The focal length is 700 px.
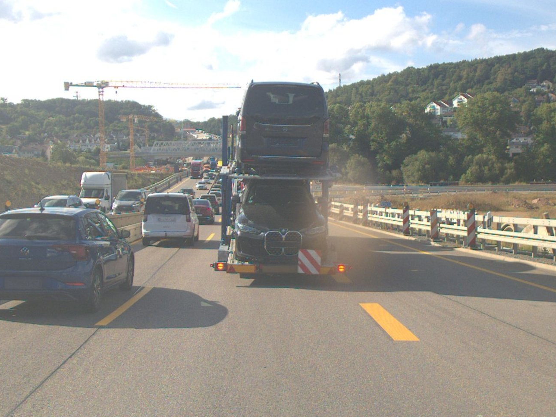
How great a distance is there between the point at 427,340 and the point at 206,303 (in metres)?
4.09

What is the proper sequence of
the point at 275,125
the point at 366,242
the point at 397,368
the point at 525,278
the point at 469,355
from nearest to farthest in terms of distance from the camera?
the point at 397,368 < the point at 469,355 < the point at 275,125 < the point at 525,278 < the point at 366,242

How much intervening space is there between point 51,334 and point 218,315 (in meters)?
2.31

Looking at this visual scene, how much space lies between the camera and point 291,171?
47.8 ft

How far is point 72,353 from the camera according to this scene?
7.07 meters

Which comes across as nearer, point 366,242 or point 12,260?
point 12,260

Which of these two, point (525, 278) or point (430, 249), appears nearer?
point (525, 278)

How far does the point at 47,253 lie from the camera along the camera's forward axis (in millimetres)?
8944

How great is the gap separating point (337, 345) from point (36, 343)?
3.36 meters

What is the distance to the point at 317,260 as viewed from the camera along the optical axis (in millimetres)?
12912

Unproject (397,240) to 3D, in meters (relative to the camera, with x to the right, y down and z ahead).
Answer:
(4.93, 1.25, 28.90)

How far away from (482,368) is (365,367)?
3.62 feet

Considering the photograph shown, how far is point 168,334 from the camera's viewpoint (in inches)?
326

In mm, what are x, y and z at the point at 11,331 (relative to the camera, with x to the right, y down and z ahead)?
(-3299, 1452, 8590)

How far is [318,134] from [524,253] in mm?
10721

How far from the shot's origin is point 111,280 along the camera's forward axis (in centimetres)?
1048

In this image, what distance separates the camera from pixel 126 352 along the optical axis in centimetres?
726

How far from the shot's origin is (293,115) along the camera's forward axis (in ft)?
44.3

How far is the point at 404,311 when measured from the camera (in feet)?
33.4

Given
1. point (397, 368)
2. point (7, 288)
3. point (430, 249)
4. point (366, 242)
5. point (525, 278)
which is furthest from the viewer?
point (366, 242)

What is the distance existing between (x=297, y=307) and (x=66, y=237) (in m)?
3.52

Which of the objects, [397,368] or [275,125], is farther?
[275,125]

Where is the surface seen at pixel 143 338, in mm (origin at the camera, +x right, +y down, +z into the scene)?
(-1553, 1428, 8013)
